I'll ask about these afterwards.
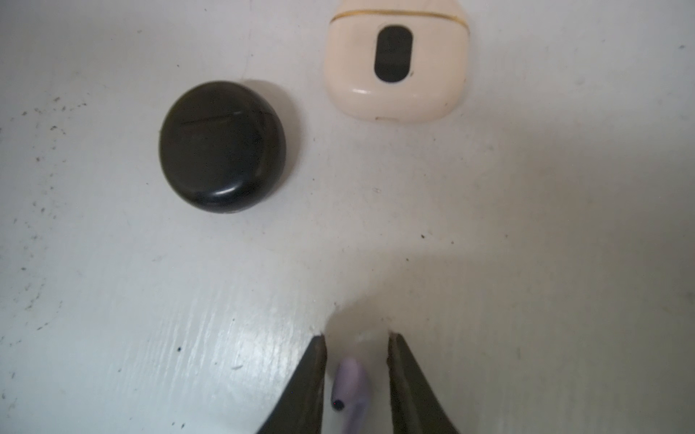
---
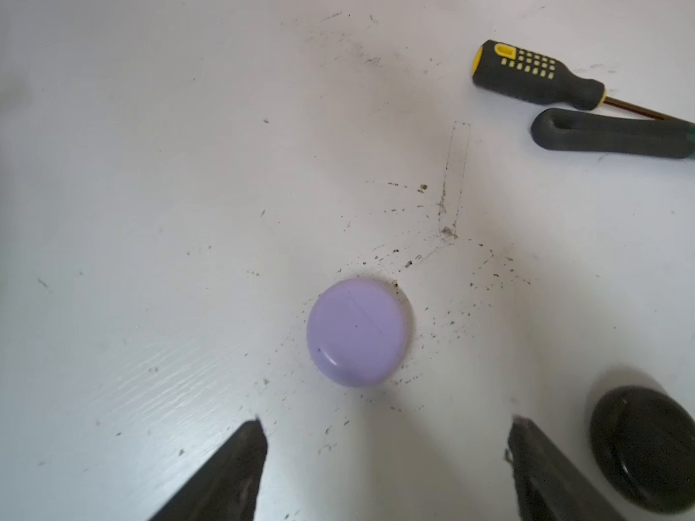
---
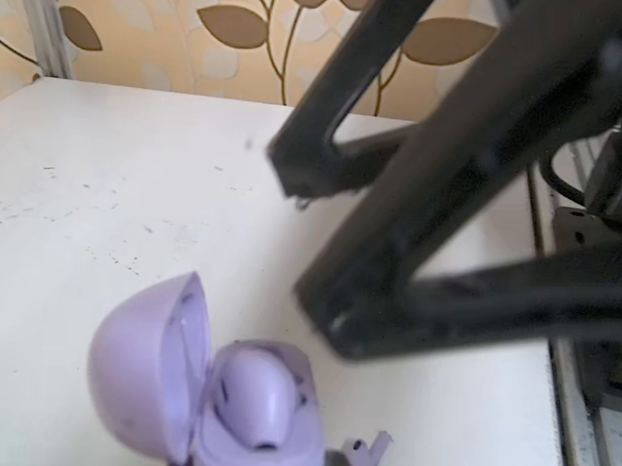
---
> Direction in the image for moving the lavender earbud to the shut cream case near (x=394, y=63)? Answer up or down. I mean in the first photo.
up
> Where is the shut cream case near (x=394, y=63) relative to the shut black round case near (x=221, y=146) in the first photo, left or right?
right
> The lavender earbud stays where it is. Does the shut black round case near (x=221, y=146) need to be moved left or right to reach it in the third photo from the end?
right
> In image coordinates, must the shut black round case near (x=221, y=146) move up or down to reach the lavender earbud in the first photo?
down
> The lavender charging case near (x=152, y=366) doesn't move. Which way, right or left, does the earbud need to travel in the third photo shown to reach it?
left
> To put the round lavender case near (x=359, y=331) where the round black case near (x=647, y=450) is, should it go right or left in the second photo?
right
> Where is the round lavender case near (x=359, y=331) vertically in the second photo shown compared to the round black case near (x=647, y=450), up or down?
up
